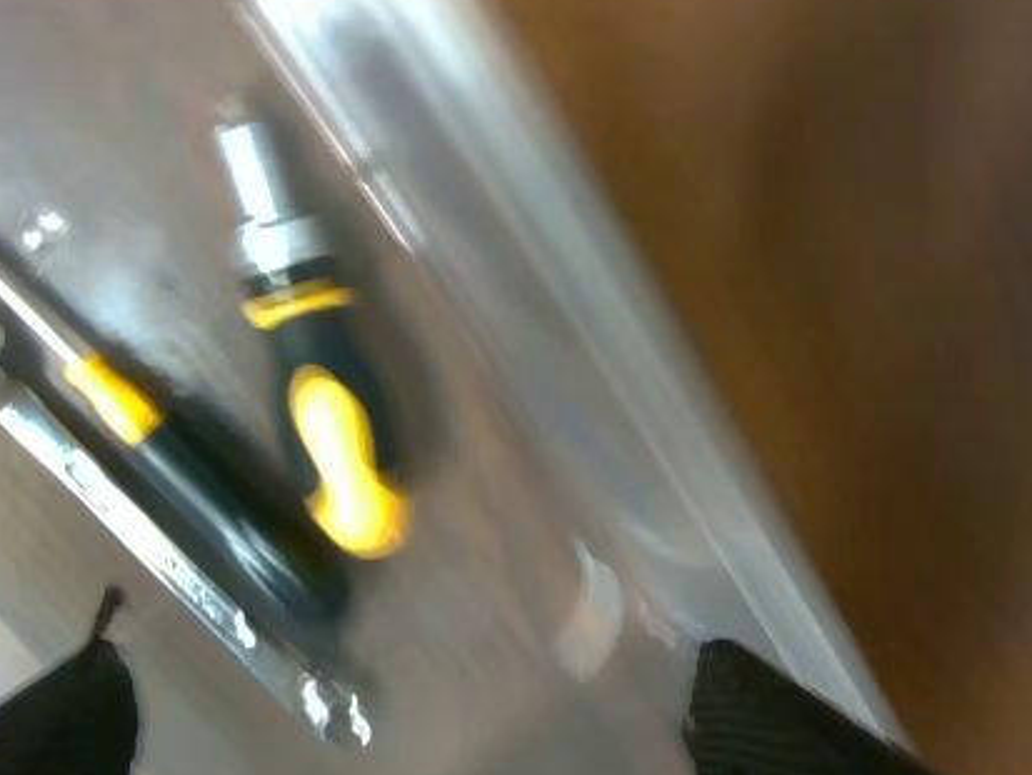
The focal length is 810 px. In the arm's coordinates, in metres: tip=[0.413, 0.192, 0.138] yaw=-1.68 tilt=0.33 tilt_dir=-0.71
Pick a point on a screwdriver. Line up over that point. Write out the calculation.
Screwdriver: pixel (341, 446)
Going straight down, the gripper lands at: (319, 470)
Error right in the picture ~ 0.005 m
Error up in the picture ~ 0.007 m
Picture right, in the arm's axes = (cos(yaw), sin(yaw)) = (cos(-1.68), sin(-1.68)) = (-0.109, -0.994)
Picture up, in the arm's axes = (-sin(yaw), cos(yaw)) = (0.994, -0.109)
Move = error right * picture right + error up * picture up = 0.005 * (-0.109, -0.994) + 0.007 * (0.994, -0.109) = (0.006, -0.006) m
New position = tip + move = (0.413, 0.192) + (0.006, -0.006) = (0.419, 0.186) m
Length of the move = sqrt(0.006**2 + (-0.006)**2) = 0.008 m
Lined up to begin with (within 0.02 m)? 0.008 < 0.02, so yes
